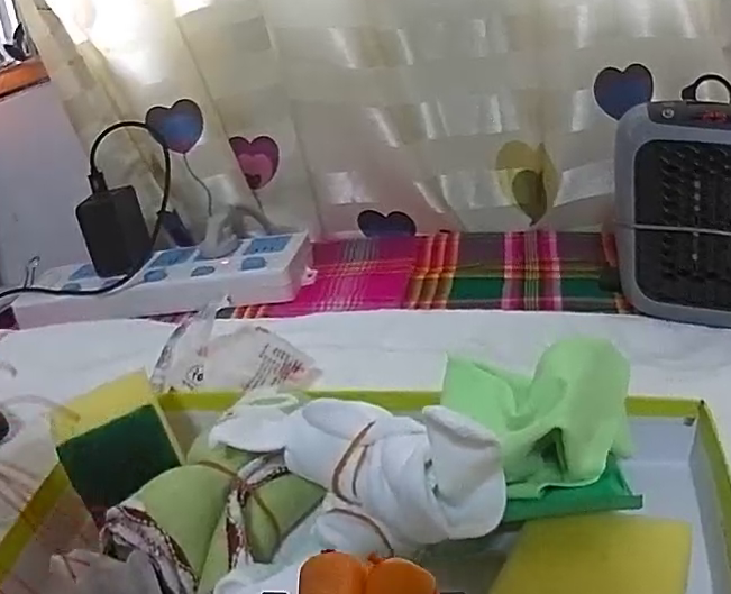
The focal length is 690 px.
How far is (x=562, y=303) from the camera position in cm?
44.1

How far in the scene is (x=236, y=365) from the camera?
373 mm

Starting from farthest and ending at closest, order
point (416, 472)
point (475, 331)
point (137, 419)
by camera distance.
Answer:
point (475, 331)
point (137, 419)
point (416, 472)

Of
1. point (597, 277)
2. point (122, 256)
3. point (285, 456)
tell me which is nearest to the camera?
point (285, 456)

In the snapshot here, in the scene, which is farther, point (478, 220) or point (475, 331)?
point (478, 220)

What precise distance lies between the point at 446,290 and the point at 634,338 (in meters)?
0.142

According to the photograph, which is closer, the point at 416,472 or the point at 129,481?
the point at 416,472

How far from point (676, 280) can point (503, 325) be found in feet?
0.356

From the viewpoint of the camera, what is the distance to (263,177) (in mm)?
581

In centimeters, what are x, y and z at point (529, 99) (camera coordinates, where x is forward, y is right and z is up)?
(49.2, 12.0, 15.0)

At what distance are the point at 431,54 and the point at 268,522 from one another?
374mm

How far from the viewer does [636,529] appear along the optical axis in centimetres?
20.2

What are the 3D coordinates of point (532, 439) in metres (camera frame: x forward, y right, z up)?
(0.211, 0.053, -0.044)

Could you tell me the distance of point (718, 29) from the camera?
0.424 metres

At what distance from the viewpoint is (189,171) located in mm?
552

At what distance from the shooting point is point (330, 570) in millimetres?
114

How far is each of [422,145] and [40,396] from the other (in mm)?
329

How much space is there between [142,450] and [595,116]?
381 millimetres

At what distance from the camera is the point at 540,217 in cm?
53.6

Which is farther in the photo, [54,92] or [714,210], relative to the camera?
[54,92]

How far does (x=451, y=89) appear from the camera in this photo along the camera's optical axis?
1.651 ft

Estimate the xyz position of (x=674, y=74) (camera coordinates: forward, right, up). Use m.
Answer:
(0.440, 0.215, 0.167)

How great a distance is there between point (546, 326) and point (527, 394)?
18.6 centimetres
